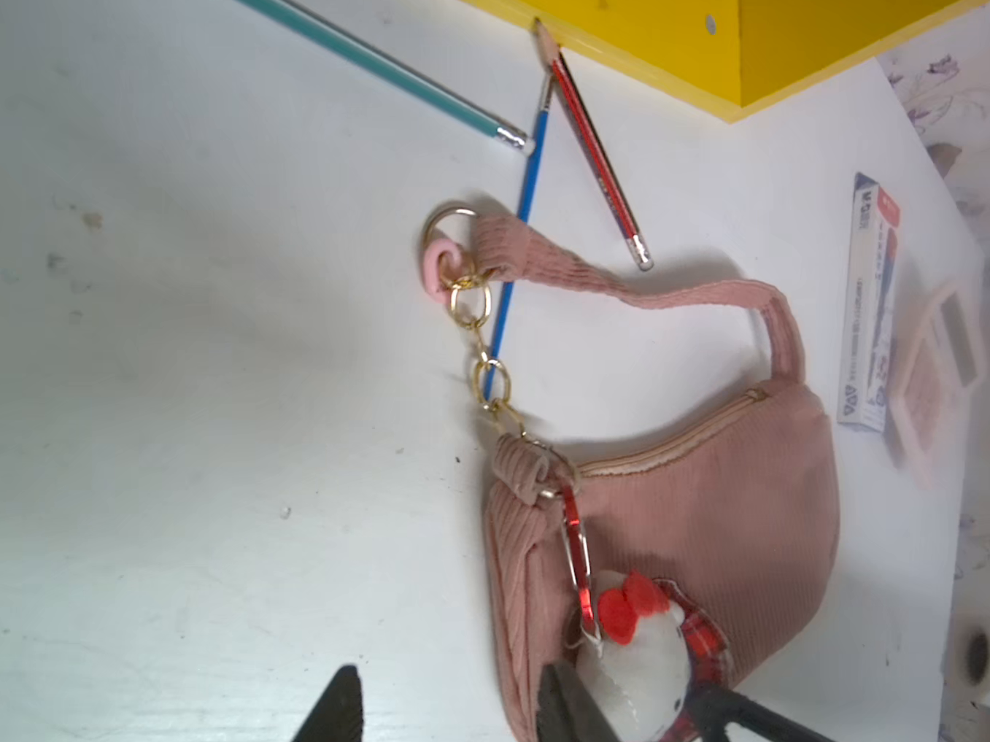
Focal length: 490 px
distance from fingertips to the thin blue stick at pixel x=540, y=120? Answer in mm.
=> roughly 215 mm
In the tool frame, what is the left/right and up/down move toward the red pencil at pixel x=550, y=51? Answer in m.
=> right 0.041 m, up 0.122 m
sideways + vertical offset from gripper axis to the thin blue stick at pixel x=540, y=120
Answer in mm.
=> right 38 mm, up 97 mm
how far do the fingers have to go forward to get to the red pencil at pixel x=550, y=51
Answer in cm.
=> roughly 19.7 cm
